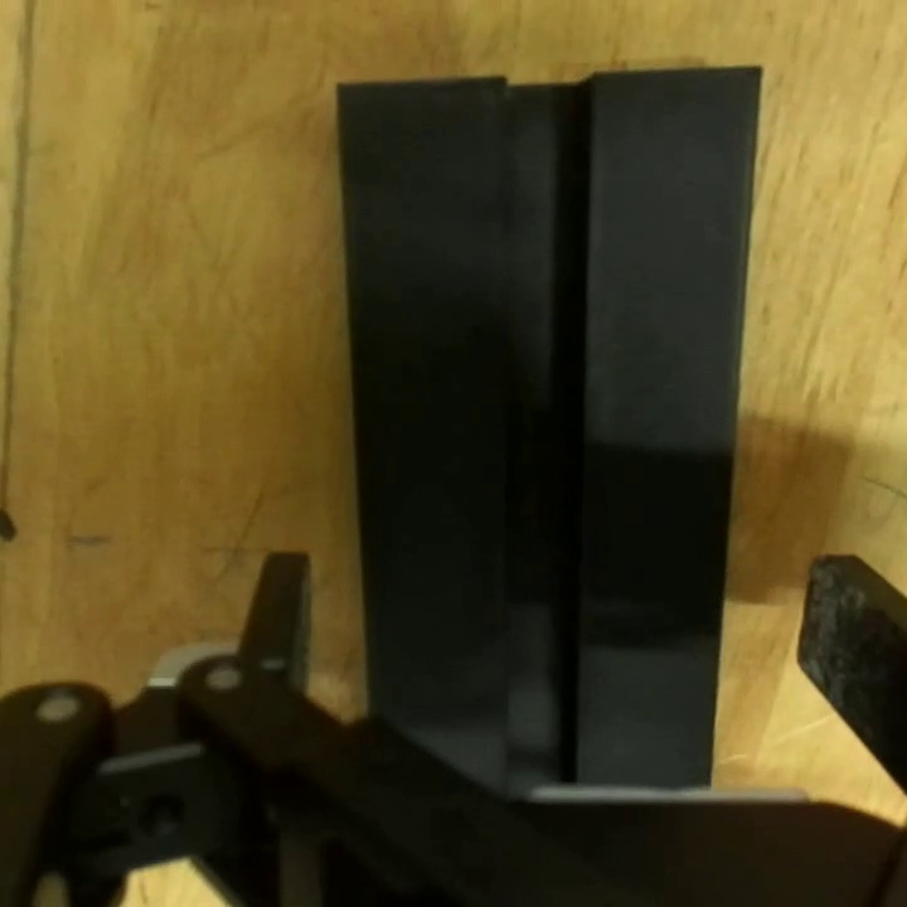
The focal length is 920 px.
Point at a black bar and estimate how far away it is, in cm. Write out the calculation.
Pixel: (669, 117)
Edge pixels: (583, 425), (736, 428)
Size in pixels = √((736 − 583)² + (428 − 425)²) = 153 px
Physical size ≈ 2.5 cm
Depth = focal length × physical size ÷ size in pixels = 920 × 2.5 ÷ 153 = 15.0 cm
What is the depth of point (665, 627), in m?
0.165
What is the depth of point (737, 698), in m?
0.185
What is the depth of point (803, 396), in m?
0.168
